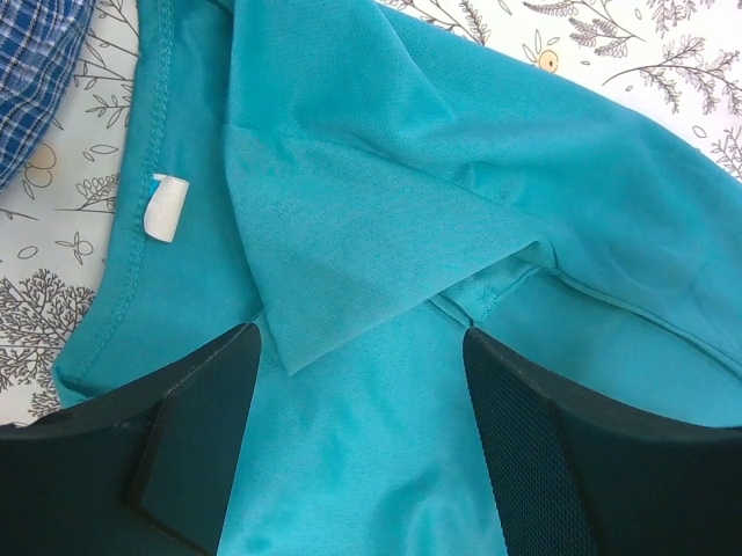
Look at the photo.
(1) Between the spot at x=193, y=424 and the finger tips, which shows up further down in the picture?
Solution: The spot at x=193, y=424
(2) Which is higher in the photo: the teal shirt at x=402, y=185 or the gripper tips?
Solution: The teal shirt at x=402, y=185
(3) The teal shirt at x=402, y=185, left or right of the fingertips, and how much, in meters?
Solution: Right 0.018 meters
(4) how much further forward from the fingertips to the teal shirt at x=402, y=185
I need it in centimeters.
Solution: Approximately 7.3 centimeters
